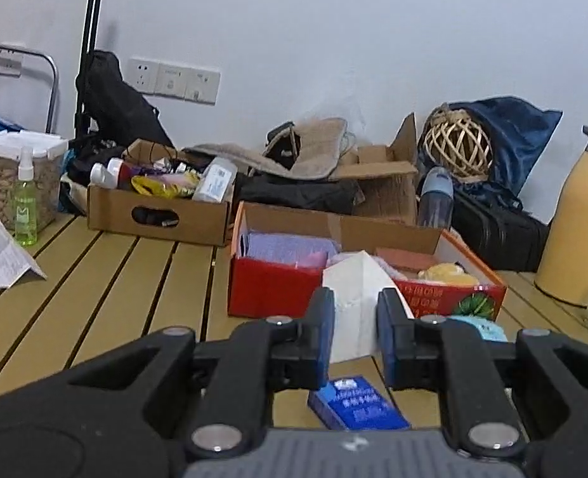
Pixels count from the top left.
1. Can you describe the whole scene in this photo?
A black two-fingered gripper is in front of a slatted wooden table, holding something white, with a small blue packet lying nearby. Farther back are a red box with cloths inside, a cardboard box of assorted items, dark bags and a woven ball. A plain pale wall with electrical sockets is behind it all.
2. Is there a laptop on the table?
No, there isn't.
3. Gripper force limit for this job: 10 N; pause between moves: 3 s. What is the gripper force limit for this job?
The gripper force limit is 10 N.
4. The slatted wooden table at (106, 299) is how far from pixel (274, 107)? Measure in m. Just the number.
0.858
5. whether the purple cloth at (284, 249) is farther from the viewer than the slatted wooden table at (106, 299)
Yep.
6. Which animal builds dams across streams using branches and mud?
The beaver.
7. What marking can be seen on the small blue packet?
It has white printed writing on it.
